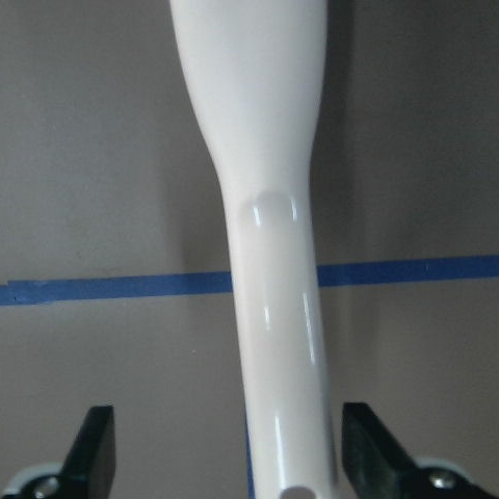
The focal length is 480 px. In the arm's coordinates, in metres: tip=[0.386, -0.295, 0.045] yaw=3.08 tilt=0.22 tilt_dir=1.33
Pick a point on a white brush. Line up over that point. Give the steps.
White brush: pixel (253, 54)
Spot straight below the gripper: (224, 345)
Gap right in the image ≈ 0.005 m
Gap up in the image ≈ 0.115 m
Image right, in the arm's axes = (cos(yaw), sin(yaw)) = (cos(3.08), sin(3.08)) = (-0.998, 0.062)
Image up, in the arm's axes = (-sin(yaw), cos(yaw)) = (-0.062, -0.998)
Move = gap right * image right + gap up * image up = 0.005 * (-0.998, 0.062) + 0.115 * (-0.062, -0.998) = (-0.012, -0.114) m
Goal = tip + move = (0.386, -0.295) + (-0.012, -0.114) = (0.374, -0.409) m
Distance to move = sqrt((-0.012)^2 + (-0.114)^2) = 0.115 m
Lined up before the move (within 0.02 m)? 0.115 >= 0.02, so no
